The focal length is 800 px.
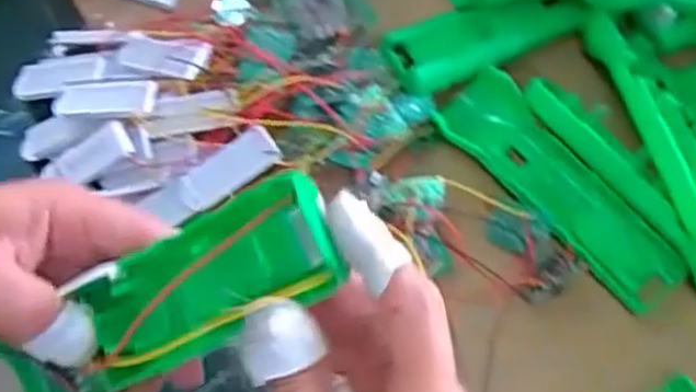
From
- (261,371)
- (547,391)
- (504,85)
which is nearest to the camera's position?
(261,371)

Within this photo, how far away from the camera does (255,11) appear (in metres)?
0.47

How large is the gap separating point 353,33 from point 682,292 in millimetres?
238

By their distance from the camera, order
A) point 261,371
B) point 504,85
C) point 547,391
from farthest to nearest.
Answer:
point 504,85
point 547,391
point 261,371

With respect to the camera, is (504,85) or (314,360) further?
(504,85)

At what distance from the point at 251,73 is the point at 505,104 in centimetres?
14.7

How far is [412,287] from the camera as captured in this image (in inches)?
9.71

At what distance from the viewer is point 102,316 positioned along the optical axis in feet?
0.93

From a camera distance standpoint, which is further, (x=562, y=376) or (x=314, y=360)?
(x=562, y=376)

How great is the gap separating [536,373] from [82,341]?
9.49 inches

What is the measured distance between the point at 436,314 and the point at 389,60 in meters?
0.25

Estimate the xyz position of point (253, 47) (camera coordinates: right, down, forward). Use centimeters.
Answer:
(-5.3, -8.3, 45.4)

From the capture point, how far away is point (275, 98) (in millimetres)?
441

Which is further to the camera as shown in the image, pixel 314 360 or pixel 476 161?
pixel 476 161

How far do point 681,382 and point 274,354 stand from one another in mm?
260

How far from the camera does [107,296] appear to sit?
0.28 meters

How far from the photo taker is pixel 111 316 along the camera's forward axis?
0.28 m

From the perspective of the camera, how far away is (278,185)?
25.9 cm

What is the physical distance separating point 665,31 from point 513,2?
0.324ft

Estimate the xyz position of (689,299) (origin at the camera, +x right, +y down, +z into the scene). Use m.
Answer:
(0.189, 0.057, 0.433)

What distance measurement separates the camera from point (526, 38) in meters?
0.47

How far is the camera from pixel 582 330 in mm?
430

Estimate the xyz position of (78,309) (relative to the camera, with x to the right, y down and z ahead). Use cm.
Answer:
(-9.3, 3.9, 28.3)
